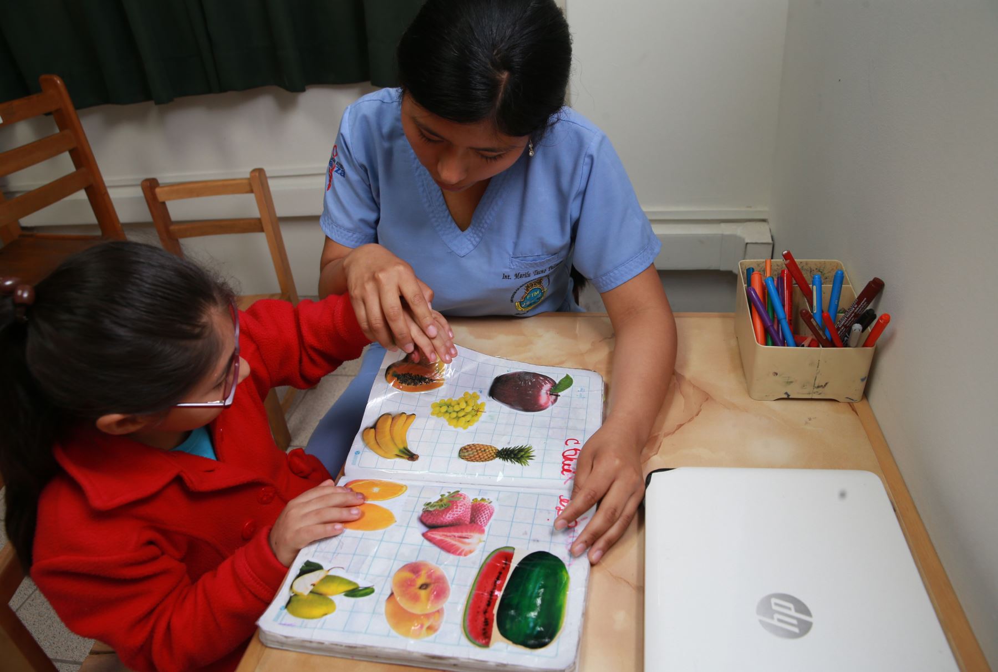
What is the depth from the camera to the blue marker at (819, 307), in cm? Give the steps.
Edges: (819, 273), (827, 340)
Physical size across the line of sight ~ 8.2 cm
Size in pixels = sqrt((827 - 819)**2 + (340 - 273)**2) = 67 px
Focal length ~ 640 px
Depth = focal length * physical size / size in pixels = 640 * 8.2 / 67 = 78.3 cm
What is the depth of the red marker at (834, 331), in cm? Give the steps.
Edges: (823, 311), (840, 347)
Physical size across the line of sight ~ 4.6 cm
Size in pixels = sqrt((840 - 823)**2 + (347 - 311)**2) = 40 px
Depth = focal length * physical size / size in pixels = 640 * 4.6 / 40 = 73.6 cm
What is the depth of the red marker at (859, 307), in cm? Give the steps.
Edges: (881, 279), (838, 334)
Physical size across the line of sight ~ 8.0 cm
Size in pixels = sqrt((881 - 838)**2 + (334 - 279)**2) = 70 px
Depth = focal length * physical size / size in pixels = 640 * 8.0 / 70 = 73.1 cm
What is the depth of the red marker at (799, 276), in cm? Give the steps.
Edges: (784, 251), (813, 305)
Physical size across the line of sight ~ 7.7 cm
Size in pixels = sqrt((813 - 784)**2 + (305 - 251)**2) = 61 px
Depth = focal length * physical size / size in pixels = 640 * 7.7 / 61 = 80.8 cm
